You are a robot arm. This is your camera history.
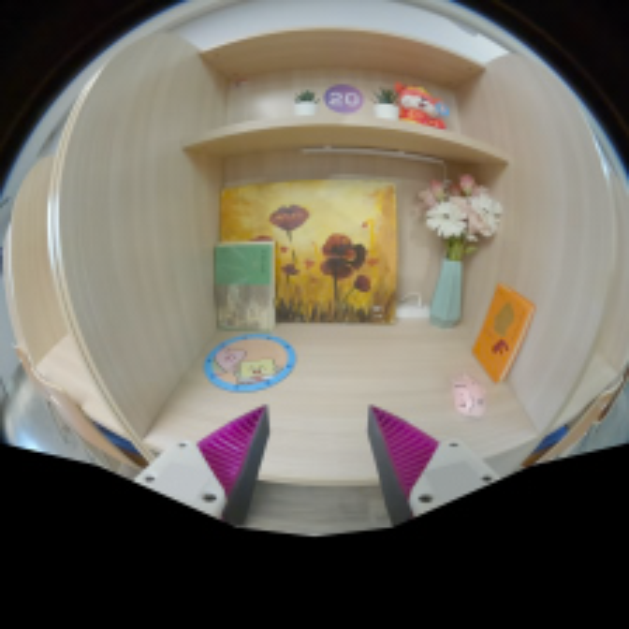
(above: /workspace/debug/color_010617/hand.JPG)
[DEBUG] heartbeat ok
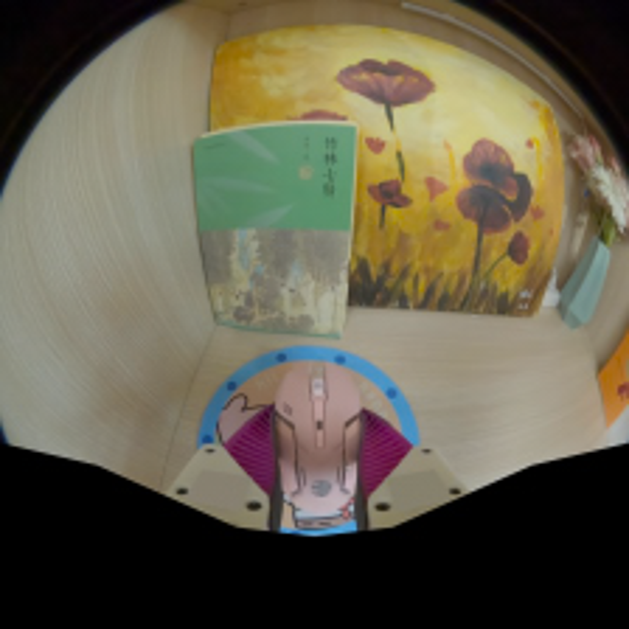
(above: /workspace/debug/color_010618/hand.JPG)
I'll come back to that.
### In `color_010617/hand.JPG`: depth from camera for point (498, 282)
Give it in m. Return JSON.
{"estimate_m": 0.475}

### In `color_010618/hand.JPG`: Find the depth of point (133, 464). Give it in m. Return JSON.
{"estimate_m": 0.133}

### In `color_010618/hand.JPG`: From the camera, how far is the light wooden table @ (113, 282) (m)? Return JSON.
{"estimate_m": 0.134}

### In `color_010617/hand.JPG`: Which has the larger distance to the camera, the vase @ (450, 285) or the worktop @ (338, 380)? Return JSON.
{"estimate": "vase"}

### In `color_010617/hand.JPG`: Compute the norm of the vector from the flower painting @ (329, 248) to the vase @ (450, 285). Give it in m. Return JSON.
{"estimate_m": 0.341}

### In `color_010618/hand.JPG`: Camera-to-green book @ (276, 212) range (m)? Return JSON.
{"estimate_m": 0.224}

